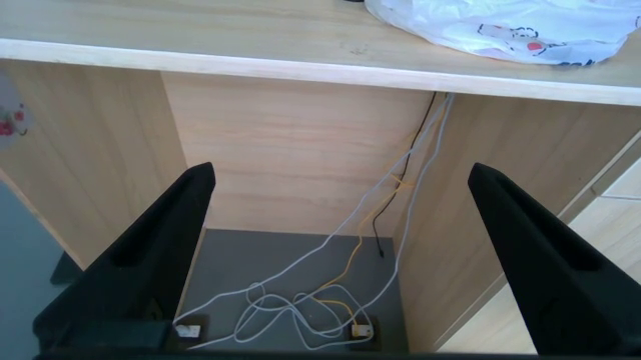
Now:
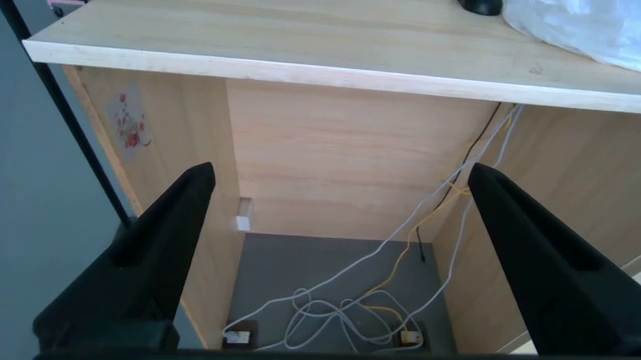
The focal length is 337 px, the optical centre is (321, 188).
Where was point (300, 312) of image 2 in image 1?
[253, 306]
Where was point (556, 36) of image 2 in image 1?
[397, 17]
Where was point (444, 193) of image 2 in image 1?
[392, 187]
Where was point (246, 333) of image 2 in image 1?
[197, 327]
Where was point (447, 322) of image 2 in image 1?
[400, 316]
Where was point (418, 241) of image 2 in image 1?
[374, 235]
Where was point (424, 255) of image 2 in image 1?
[382, 250]
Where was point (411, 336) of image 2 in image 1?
[361, 330]
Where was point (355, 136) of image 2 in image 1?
[296, 129]
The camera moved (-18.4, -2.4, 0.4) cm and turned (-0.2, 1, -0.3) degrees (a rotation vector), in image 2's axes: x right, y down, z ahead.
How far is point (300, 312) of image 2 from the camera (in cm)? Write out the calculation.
In image 1: (253, 306)
Lens distortion: small
Corrected for the turn = (253, 306) rotated by (0.2, -1, 0.3) degrees = (246, 305)
Disparity in x = 246 - 300 = -54 px
Pixels from centre = 246 - 321 = -75 px
Depth = (focal length · move right - pixels from centre · move ahead) / disparity = (337 · (-18.4) - (-75) · 0.4) / (-54) = (-6200.8 - (-30)) / (-54) = -6170.8 / (-54) = 114.3 cm
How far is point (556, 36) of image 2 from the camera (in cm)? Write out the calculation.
In image 1: (397, 17)
Lens distortion: small
Corrected for the turn = (397, 17) rotated by (0.2, -1, 0.3) degrees = (392, 17)
Disparity in x = 392 - 556 = -164 px
Pixels from centre = 392 - 321 = 71 px
Depth = (focal length · move right - pixels from centre · move ahead) / disparity = (337 · (-18.4) - 71 · 0.4) / (-164) = (-6200.8 - 28.4) / (-164) = -6229.2 / (-164) = 38.0 cm
